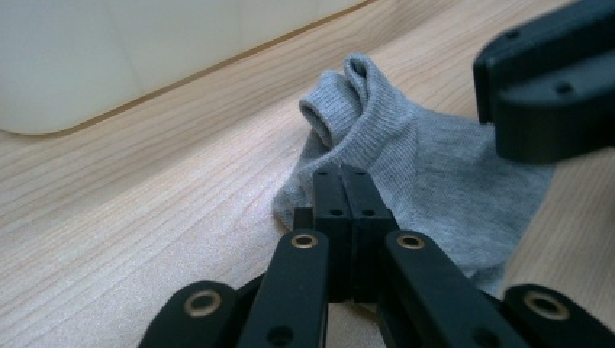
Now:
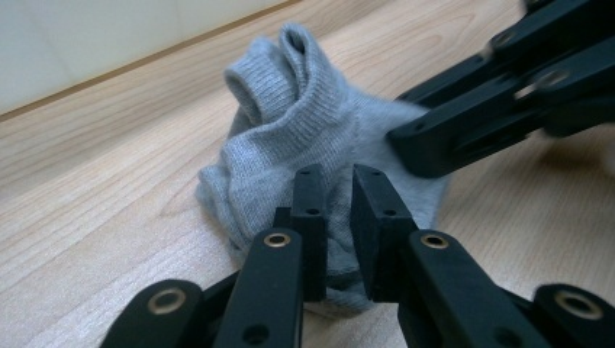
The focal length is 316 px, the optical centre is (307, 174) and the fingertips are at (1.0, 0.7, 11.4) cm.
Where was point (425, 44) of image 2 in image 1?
[471, 60]
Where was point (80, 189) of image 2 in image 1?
[155, 200]
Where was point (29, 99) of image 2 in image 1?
[101, 110]
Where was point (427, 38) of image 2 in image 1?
[472, 54]
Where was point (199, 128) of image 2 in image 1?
[262, 142]
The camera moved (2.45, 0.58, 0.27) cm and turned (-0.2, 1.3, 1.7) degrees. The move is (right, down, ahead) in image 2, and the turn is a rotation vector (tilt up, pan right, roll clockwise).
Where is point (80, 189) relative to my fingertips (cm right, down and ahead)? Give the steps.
Same point in image 1: (155, 200)
Lens distortion: small
Without the rotation = (155, 200) rotated by (0.2, -1.3, -1.7) degrees = (147, 204)
Shift in x = 147 - 80 = 67 px
Pixels from centre = 147 - 307 = -160 px
Depth = (focal length * move right - pixels from centre * move ahead) / shift = (316 * 2.45 - (-160) * 0.27) / 67 = (774.2 - (-43.2)) / 67 = 817.4 / 67 = 12.2 cm
Right of the camera = (x - centre x) * depth / focal length = (80 - 307) * 12.2 / 316 = -8.8 cm
Down from the camera = (y - centre y) * depth / focal length = (189 - 174) * 12.2 / 316 = 0.6 cm
Offset = (right, down, depth) - fingertips = (-8.8, 0.6, 12.2) - (1.0, 0.7, 11.4) = (-9.8, -0.1, 0.8) cm
Between the fingers? no
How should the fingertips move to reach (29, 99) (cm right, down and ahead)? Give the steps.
Same point in image 1: (101, 110)
Lens distortion: small
Without the rotation = (101, 110) rotated by (0.2, -1.3, -1.7) degrees = (89, 114)
Shift in x = 89 - 29 = 60 px
Pixels from centre = 89 - 307 = -218 px
Depth = (focal length * move right - pixels from centre * move ahead) / shift = (316 * 2.45 - (-218) * 0.27) / 60 = (774.2 - (-58.86)) / 60 = 833.06 / 60 = 13.9 cm
Right of the camera: about -12.4 cm
Down from the camera: about -3.3 cm
Offset = (right, down, depth) - fingertips = (-12.4, -3.3, 13.9) - (1.0, 0.7, 11.4) = (-13.4, -4.0, 2.5) cm
Between the fingers? no
